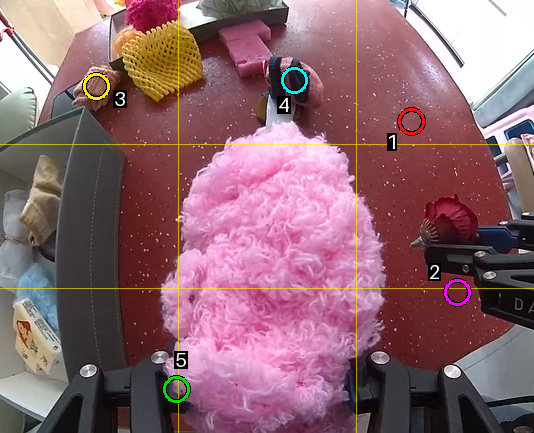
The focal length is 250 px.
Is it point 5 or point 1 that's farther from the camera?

Point 1, I'd say.

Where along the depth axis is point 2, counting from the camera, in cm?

The camera is 23.0 centimeters from point 2.

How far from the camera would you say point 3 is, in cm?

The depth is 24.3 centimeters.

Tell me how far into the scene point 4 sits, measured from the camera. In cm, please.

It's roughly 22.8 centimeters from the lens.

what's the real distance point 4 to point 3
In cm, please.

approx 25.2 centimeters

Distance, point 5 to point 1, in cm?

About 37.0 centimeters.

